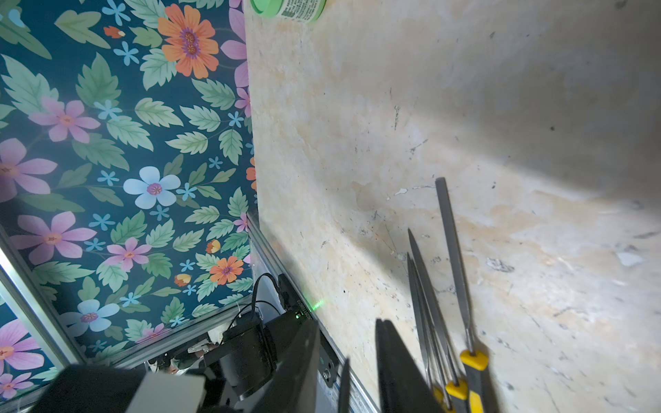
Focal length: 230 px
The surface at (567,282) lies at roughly 4.6in from the camera.
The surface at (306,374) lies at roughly 3.1in from the camera.
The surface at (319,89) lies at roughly 9.9in from the camera.
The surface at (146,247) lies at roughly 20.1in from the camera.
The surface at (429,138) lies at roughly 6.4in from the camera.
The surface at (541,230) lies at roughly 4.8in from the camera.
